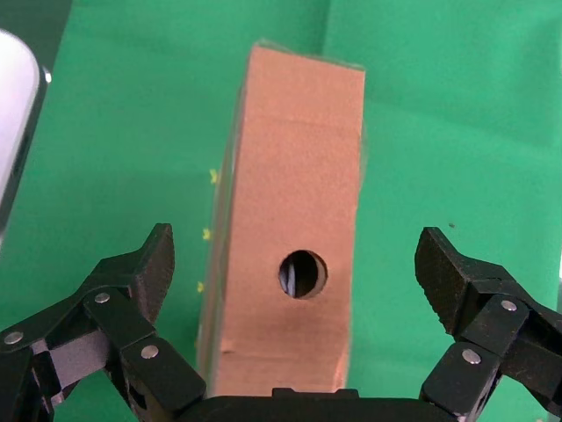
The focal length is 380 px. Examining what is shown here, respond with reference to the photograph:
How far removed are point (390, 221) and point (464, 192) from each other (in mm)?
101

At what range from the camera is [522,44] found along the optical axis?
50.1 cm

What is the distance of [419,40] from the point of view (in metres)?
0.481

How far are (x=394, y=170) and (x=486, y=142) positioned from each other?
12.6 centimetres

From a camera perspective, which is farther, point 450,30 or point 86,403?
point 450,30

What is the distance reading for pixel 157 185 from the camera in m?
0.406

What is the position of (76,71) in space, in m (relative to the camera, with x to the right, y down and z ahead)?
(-0.223, -0.152, 0.413)

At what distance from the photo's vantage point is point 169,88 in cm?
42.4

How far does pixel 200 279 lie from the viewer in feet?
1.300

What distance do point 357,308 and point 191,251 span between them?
0.621 feet

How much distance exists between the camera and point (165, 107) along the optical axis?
0.420 m

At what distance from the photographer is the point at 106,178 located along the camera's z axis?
1.315 ft

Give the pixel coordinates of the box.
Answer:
[294, 176]

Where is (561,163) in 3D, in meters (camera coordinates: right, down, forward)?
(0.350, -0.059, 0.481)

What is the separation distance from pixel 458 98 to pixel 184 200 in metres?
0.354

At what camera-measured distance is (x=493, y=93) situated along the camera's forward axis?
485 mm
